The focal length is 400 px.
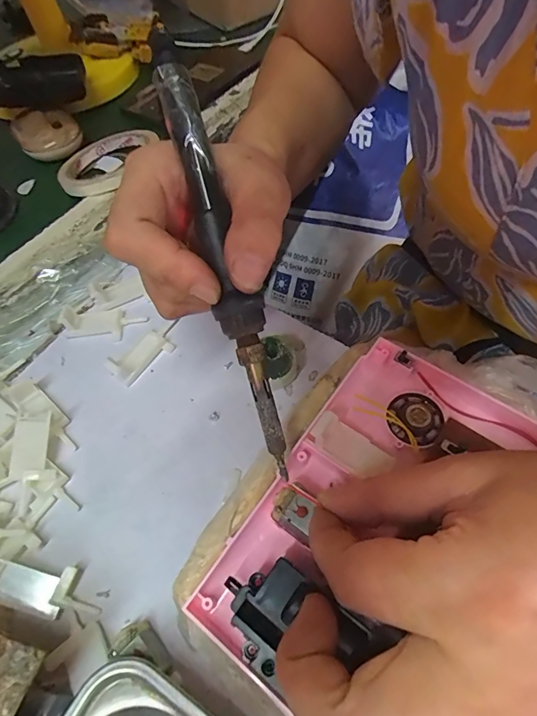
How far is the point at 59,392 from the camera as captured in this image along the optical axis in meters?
0.274

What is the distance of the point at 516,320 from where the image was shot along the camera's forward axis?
273 millimetres

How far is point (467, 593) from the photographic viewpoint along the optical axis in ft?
0.343

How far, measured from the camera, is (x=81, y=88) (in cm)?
43.8

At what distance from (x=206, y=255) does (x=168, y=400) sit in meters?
0.126

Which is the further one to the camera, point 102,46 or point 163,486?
point 102,46

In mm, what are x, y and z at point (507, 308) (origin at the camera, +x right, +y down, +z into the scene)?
(162, -33, 275)

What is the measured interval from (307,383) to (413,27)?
18.9 centimetres

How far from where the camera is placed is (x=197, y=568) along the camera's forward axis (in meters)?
0.178

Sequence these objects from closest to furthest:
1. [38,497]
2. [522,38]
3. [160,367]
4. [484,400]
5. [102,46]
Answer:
[522,38] < [484,400] < [38,497] < [160,367] < [102,46]

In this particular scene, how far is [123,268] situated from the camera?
1.066 feet

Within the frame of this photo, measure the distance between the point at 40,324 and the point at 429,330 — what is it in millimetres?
298

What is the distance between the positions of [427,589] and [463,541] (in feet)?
0.055

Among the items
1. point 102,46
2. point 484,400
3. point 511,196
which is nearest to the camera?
point 511,196

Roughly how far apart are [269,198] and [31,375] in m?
0.217

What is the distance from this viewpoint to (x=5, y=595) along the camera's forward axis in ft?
0.655

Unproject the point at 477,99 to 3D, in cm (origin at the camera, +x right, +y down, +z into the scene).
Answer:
(9.1, -11.3, 17.6)

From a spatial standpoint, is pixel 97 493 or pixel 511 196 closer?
pixel 511 196

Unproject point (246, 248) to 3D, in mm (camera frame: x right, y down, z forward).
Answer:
(-8, -43, 158)

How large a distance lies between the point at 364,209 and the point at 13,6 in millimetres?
660

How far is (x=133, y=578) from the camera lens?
21.1cm

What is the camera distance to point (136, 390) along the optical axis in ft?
0.889

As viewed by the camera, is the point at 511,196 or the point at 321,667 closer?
the point at 321,667
